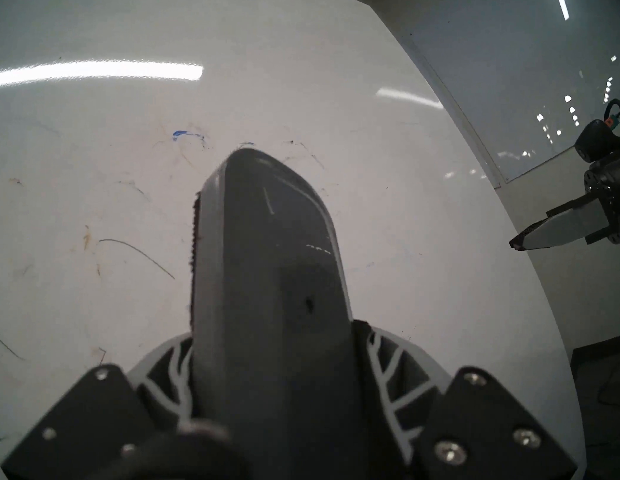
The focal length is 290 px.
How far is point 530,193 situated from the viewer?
1.629m

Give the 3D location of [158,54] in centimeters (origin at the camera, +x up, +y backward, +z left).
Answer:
(20.8, -28.4, 16.6)

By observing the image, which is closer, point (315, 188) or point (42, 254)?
point (42, 254)

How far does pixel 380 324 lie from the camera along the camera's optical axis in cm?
31.1

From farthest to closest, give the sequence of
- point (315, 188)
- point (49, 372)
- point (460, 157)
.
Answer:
point (460, 157) → point (315, 188) → point (49, 372)

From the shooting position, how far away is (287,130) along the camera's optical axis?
0.350m

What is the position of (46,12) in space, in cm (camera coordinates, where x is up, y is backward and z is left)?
(25.9, -21.9, 28.9)

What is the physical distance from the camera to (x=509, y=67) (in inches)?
60.70

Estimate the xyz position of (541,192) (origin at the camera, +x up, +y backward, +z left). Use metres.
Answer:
(0.282, -1.576, -1.369)

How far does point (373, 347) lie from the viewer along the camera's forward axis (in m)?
0.100

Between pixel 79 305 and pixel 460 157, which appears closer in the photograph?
pixel 79 305

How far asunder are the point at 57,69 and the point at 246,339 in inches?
12.68

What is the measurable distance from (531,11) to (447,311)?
6.740ft

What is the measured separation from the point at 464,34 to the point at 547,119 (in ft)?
2.484

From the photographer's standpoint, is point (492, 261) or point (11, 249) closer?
point (11, 249)

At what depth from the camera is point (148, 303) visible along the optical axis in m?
0.193

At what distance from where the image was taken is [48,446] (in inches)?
1.63

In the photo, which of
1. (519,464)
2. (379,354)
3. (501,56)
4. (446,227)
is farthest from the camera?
(501,56)

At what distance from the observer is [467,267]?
464mm

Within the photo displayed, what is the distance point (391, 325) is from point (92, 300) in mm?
284

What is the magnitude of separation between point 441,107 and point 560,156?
1.318 meters

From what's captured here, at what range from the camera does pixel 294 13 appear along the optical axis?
499 millimetres

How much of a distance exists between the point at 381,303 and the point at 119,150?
0.989 ft
